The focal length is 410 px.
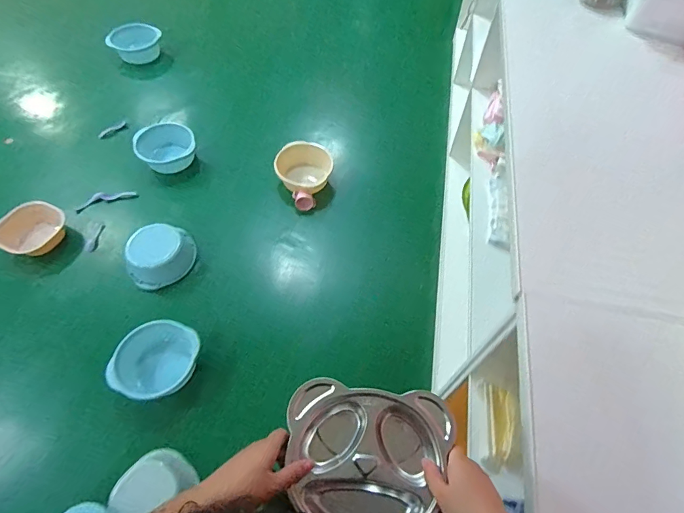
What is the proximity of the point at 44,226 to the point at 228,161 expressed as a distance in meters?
0.907

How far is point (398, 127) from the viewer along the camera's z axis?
8.311 ft

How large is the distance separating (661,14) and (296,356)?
5.801 ft

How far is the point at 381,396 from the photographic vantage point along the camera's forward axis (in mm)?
545

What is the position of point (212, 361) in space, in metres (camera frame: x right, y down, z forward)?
(-0.547, 0.447, 1.782)

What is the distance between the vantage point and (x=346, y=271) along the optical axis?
1.970m

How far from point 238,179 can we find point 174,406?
1193 millimetres

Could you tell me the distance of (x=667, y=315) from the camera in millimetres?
766

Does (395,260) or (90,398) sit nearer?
(90,398)

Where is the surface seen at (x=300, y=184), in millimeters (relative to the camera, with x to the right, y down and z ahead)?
(-208, -372, 2132)

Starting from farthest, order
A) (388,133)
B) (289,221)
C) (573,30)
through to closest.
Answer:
(388,133), (289,221), (573,30)

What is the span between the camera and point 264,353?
1.820 m

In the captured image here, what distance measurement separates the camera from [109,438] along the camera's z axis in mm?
1637

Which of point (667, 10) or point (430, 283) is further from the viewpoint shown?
point (430, 283)

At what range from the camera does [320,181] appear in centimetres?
214.5

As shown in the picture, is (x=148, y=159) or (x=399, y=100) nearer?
(x=148, y=159)

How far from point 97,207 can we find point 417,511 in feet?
7.163

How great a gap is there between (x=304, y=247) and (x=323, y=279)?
194 mm

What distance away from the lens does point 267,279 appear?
1.918 meters

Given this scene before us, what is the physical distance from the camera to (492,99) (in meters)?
1.613

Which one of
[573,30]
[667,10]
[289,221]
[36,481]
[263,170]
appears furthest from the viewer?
[263,170]

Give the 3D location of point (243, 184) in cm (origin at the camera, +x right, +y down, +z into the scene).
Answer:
(-53.2, -39.5, 226.8)

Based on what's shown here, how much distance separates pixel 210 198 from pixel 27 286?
2.904 ft
